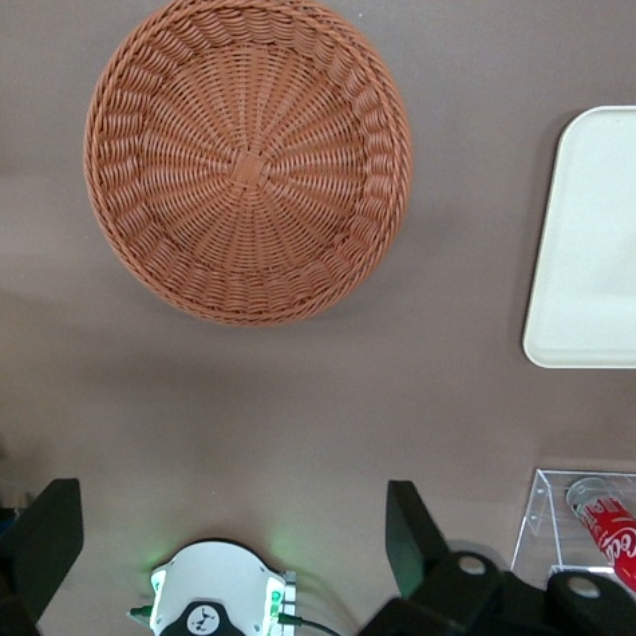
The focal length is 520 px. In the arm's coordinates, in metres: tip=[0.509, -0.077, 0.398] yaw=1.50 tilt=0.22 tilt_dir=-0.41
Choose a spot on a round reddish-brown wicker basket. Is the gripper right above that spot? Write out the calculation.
Round reddish-brown wicker basket: pixel (248, 133)
Spot straight below the gripper: (289, 234)
Gap right in the image ≈ -0.039 m
Gap up in the image ≈ 0.096 m
Image right, in the arm's axes = (cos(yaw), sin(yaw)) = (cos(1.50), sin(1.50)) = (0.071, 0.997)
Image up, in the arm's axes = (-sin(yaw), cos(yaw)) = (-0.997, 0.071)
Move = gap right × image right + gap up × image up = -0.039 × (0.071, 0.997) + 0.096 × (-0.997, 0.071) = (-0.098, -0.032) m
Goal = tip + move = (0.509, -0.077) + (-0.098, -0.032) = (0.411, -0.109) m
Length of the move = √((-0.098)² + (-0.032)²) = 0.103 m
Lined up (within 0.02 m)? 0.103 ≥ 0.02, so no
